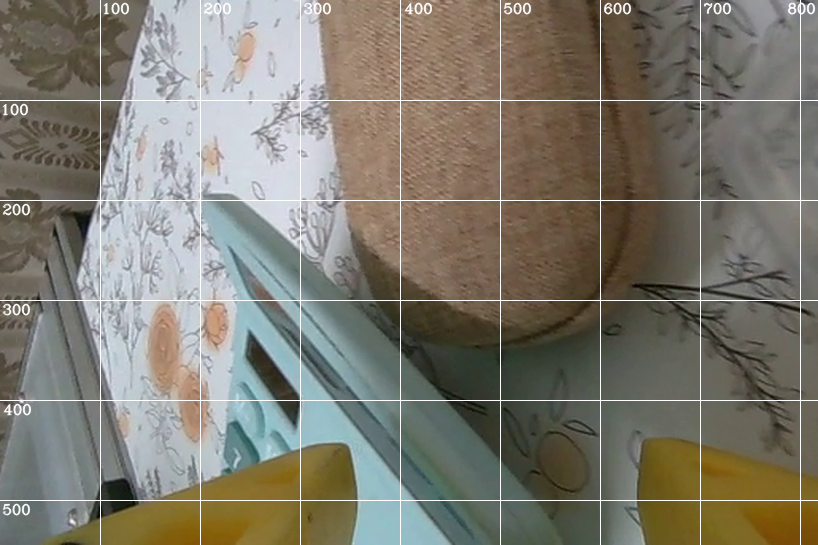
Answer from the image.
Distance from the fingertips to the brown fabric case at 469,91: 58 mm.
